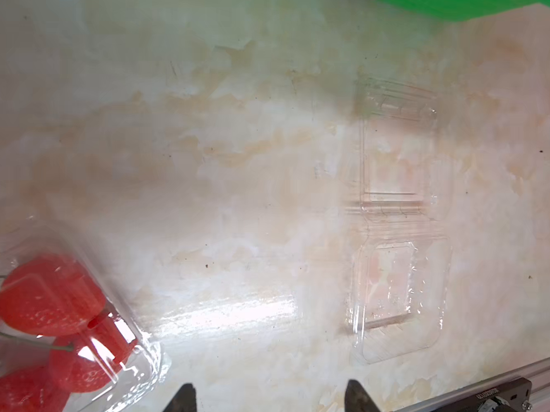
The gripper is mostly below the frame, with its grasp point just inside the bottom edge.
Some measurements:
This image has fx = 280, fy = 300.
if the hand moves 2.9 inches straight ahead, does it still fall short of the container at 402,259 Answer: Yes
How far left/right must the TCP travel to sit in line with the container at 402,259? A rough figure will do. Answer: Around 5 inches to the right.
What distance is the small glossy red strawberry at 82,374 from the robot's fingertips? A rough figure will do. Answer: Distance is 4 inches.
